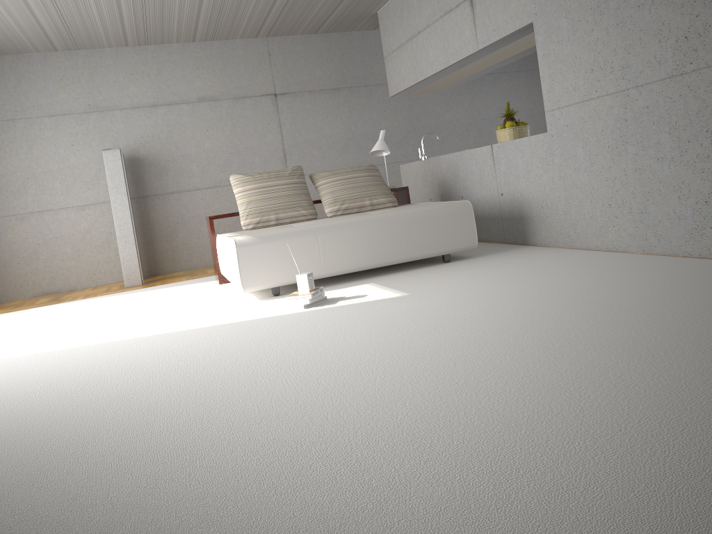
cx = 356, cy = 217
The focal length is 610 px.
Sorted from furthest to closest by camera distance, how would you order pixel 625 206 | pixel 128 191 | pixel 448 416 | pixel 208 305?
1. pixel 128 191
2. pixel 208 305
3. pixel 625 206
4. pixel 448 416

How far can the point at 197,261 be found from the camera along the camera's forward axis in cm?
863

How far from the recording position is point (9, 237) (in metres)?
7.92

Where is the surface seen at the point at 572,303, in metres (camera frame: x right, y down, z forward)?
(1.15, 0.45, 3.26)

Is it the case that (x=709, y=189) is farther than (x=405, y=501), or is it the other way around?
(x=709, y=189)

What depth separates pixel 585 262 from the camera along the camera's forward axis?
4452mm

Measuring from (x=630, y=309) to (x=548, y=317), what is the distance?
1.26 ft

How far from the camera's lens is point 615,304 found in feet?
10.2

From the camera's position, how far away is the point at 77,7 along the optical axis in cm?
663

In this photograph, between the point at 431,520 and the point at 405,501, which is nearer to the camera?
the point at 431,520

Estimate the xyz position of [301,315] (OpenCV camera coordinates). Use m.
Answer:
(-0.36, 0.64, 4.05)

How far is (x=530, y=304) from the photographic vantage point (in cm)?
339

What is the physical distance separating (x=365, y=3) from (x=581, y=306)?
594cm

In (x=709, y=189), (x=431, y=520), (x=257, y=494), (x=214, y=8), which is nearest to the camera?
(x=431, y=520)

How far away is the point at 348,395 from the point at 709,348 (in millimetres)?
1342

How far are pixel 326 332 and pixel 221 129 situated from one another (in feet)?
19.3

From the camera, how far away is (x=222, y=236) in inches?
228

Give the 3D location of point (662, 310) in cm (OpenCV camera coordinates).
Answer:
(143, 43, 286)

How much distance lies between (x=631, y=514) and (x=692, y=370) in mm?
946

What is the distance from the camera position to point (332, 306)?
13.8 feet

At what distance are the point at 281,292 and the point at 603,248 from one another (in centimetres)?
263

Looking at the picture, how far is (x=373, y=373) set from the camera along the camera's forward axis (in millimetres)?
2562

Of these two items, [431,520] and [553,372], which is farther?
[553,372]
